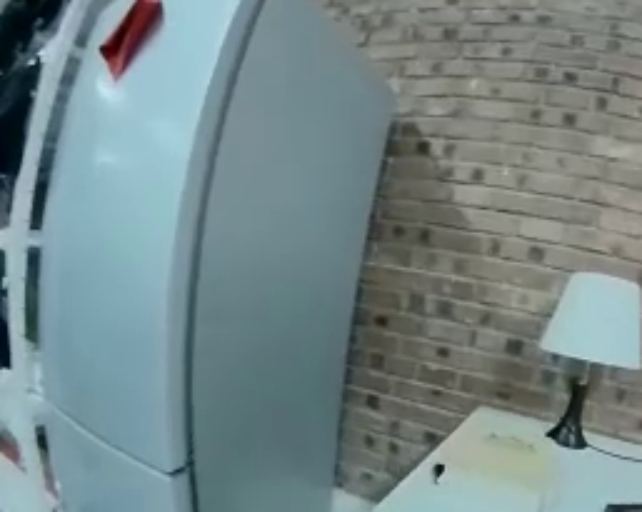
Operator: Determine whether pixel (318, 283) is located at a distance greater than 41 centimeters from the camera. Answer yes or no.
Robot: Yes
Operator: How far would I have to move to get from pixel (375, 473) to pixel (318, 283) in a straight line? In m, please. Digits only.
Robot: 0.578
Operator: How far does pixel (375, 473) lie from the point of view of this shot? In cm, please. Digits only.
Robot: 96.9
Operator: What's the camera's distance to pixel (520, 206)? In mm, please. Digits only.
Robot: 863
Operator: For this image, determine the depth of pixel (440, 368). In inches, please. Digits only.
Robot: 35.8
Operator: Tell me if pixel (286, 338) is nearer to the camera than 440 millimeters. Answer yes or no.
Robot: No
